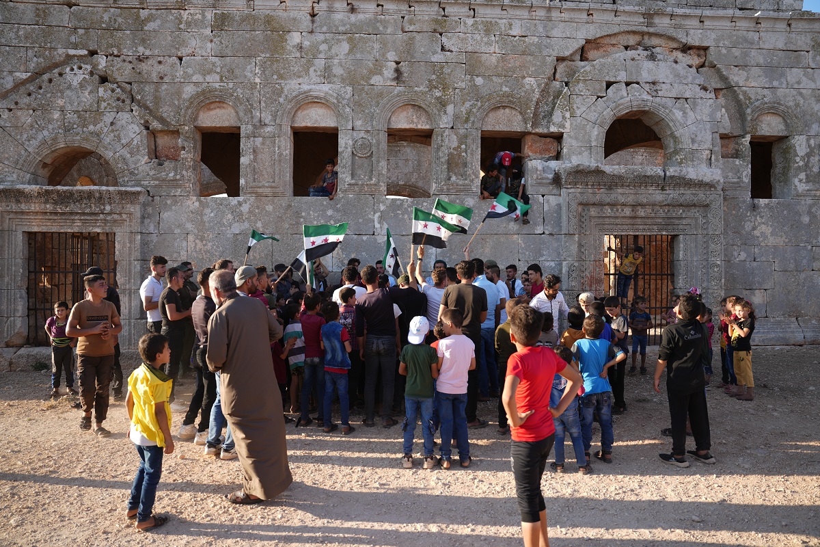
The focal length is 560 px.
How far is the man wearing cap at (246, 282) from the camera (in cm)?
505.5
